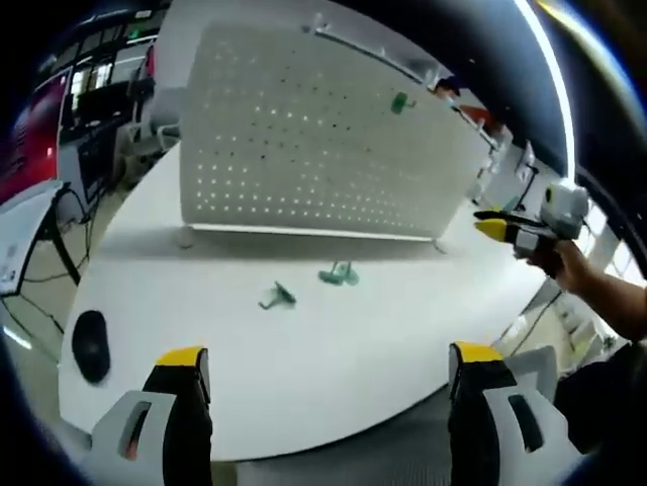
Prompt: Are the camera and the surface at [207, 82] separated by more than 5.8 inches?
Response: Yes

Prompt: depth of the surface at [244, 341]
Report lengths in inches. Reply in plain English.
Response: That's 9.5 inches.

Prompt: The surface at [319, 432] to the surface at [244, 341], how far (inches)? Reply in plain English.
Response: Around 5.8 inches, point to point.

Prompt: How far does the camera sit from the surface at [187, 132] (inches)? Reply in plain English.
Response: Depth: 9.4 inches.

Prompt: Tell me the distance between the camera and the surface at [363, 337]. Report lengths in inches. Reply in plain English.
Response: I'd estimate 11.9 inches.

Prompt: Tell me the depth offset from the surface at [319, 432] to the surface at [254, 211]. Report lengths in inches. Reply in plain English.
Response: Around 8.0 inches deeper.

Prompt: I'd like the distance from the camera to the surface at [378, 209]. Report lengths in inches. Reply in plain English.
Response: Somewhere near 18.8 inches.

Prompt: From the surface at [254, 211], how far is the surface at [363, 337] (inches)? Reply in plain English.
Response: Looks like 11.4 inches.

